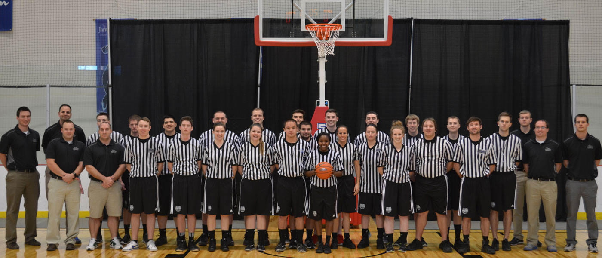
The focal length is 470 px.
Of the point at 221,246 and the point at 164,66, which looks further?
the point at 164,66

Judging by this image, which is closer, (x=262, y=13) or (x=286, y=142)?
(x=286, y=142)

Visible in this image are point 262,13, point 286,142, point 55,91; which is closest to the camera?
point 286,142

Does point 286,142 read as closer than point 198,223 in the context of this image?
Yes

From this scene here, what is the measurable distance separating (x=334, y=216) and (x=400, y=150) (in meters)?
1.05

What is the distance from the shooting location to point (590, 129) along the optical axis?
837 cm

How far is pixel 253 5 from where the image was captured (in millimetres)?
8547

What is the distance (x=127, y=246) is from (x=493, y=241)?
13.7 ft

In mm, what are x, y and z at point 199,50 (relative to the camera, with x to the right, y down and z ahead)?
(-1662, -1289, 7648)

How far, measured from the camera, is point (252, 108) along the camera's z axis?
764cm

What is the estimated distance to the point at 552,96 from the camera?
760cm

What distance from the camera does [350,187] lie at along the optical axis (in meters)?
5.43

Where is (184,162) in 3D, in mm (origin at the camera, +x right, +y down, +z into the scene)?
(-1301, 377, 5234)

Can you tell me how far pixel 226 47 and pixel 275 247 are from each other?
359 centimetres

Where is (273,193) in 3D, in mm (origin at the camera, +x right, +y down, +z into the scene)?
(-323, 761, 5539)

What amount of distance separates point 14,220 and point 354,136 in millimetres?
4835

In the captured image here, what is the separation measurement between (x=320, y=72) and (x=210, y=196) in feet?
8.15

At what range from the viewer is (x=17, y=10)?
916 centimetres

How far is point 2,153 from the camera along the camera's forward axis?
556 centimetres

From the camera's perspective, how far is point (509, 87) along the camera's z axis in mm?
7625

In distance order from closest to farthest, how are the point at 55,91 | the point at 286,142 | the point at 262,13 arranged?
the point at 286,142, the point at 262,13, the point at 55,91

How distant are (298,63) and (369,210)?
3054 millimetres

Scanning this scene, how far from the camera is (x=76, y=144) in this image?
18.0 feet
